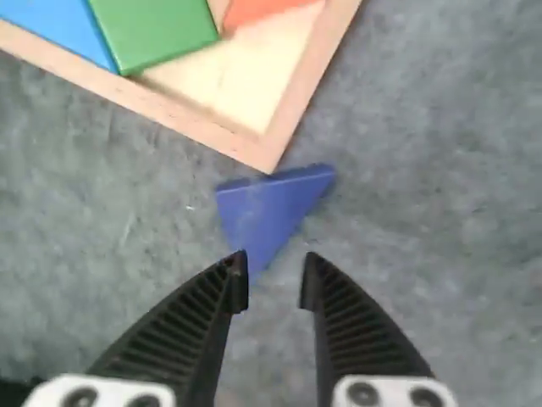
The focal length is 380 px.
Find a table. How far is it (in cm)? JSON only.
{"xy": [440, 169], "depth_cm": 15.5}
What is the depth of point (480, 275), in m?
0.173
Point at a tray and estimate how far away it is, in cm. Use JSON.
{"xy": [304, 97], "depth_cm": 13.6}
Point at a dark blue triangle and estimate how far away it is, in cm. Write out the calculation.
Location: (268, 208)
Opposite edges: (236, 179), (296, 228)
Apparent size = √((296 - 236)² + (228 - 179)²) = 77 px
True size ≈ 3.1 cm
Depth = focal length × true size / apparent size = 380 × 3.1 / 77 = 15.3 cm
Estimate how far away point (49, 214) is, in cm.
16.3
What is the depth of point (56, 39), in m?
0.128
